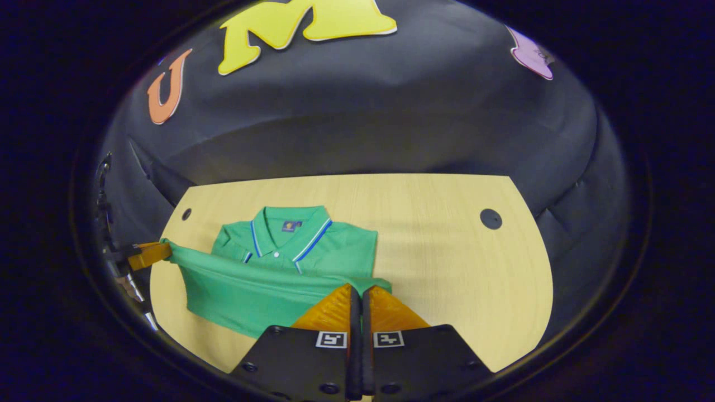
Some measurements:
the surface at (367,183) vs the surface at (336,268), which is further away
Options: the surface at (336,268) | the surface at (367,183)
the surface at (367,183)
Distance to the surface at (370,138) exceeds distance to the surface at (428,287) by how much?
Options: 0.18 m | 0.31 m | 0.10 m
0.10 m
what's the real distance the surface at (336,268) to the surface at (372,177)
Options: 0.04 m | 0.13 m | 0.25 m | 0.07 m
0.25 m
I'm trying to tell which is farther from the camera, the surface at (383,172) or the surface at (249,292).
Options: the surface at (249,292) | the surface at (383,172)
the surface at (383,172)
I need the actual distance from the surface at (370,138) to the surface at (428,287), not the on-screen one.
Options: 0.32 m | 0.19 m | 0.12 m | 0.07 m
0.32 m
